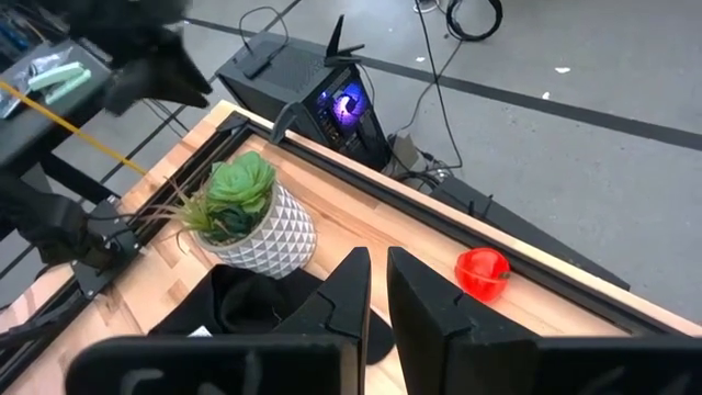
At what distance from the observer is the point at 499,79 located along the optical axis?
173.4 centimetres

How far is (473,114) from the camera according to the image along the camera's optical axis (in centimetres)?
166.7

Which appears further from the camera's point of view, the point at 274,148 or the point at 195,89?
the point at 274,148

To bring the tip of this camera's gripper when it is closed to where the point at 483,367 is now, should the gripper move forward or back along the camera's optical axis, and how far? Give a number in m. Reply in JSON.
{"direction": "back", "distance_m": 0.058}

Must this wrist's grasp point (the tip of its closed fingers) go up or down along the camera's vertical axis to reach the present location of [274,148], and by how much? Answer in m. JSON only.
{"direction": "up", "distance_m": 0.118}

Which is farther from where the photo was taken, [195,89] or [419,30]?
[419,30]

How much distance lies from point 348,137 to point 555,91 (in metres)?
1.018

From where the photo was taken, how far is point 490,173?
1.461 metres

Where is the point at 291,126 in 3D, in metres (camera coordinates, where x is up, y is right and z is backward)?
(0.144, -0.115, -0.714)

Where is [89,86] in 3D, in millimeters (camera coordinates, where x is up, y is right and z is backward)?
(271, -625, -851)

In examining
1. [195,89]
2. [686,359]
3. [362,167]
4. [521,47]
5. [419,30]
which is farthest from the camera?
[419,30]

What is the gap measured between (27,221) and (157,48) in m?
0.361

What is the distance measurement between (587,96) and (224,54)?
2.560m

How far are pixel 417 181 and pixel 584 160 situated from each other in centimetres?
63.6

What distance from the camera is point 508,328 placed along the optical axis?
6.2 centimetres

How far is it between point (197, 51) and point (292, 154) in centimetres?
294.6

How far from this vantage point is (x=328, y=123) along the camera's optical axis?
1.167 metres

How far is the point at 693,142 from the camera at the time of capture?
126.1 cm

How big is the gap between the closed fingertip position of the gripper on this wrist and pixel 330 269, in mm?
418

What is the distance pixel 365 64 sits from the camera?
2.160 m

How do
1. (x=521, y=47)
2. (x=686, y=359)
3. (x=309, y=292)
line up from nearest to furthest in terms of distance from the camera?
(x=686, y=359), (x=309, y=292), (x=521, y=47)

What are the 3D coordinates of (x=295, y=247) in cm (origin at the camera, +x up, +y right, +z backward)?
(-6.8, -7.5, -49.9)

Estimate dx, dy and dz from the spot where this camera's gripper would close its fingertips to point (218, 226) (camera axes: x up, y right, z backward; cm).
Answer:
(-1.5, -16.6, -31.8)

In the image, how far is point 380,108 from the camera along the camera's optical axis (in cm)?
190.8

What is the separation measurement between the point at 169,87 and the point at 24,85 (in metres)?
0.744

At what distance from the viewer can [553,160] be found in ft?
4.602

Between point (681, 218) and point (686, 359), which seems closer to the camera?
point (686, 359)
